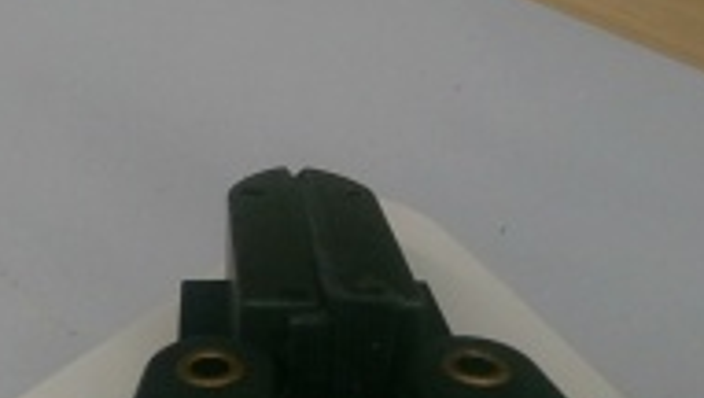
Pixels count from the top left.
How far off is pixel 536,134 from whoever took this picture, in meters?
About 0.186 meters.

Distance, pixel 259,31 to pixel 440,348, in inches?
About 5.2 inches.

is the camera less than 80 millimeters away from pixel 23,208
Nope.

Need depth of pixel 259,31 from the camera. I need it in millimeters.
About 191 millimeters.

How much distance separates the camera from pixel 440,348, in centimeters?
About 7.3 centimeters.

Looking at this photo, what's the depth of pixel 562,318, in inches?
About 6.3 inches.

